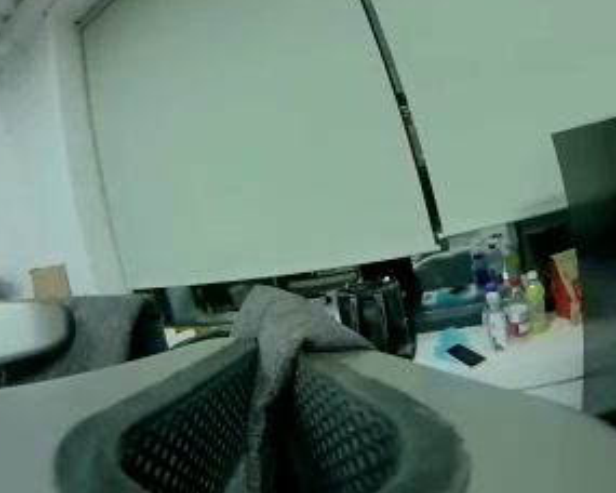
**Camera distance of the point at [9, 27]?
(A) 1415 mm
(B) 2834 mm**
A

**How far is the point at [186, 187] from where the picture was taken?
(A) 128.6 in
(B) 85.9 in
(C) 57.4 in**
C

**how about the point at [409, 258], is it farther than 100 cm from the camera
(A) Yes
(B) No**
A

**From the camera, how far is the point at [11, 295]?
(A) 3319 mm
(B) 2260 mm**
B

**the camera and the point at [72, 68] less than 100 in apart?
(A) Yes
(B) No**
A

